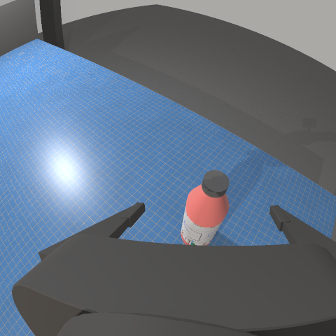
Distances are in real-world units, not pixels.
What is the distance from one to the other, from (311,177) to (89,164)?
4.571ft

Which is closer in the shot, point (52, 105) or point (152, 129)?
point (152, 129)

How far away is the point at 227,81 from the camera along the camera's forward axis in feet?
6.373

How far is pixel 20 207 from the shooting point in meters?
0.381

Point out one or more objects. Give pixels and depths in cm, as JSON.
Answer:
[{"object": "bottle", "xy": [205, 209], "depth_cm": 24.9}]

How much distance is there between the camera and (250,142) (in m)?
1.404

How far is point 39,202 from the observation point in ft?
1.289

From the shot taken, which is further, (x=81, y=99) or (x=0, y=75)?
(x=0, y=75)

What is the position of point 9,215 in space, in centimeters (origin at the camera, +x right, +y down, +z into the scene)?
(-35.1, 9.8, 36.7)

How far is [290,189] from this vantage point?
1.409ft

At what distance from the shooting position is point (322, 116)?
173.7 cm

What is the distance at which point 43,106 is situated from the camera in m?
0.587

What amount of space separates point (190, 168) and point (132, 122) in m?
0.205

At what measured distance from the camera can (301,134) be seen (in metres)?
1.508

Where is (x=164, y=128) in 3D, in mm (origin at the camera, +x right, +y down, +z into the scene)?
(-9, -100, 535)

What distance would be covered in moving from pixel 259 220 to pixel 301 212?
11.1cm

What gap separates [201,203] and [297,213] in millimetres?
281
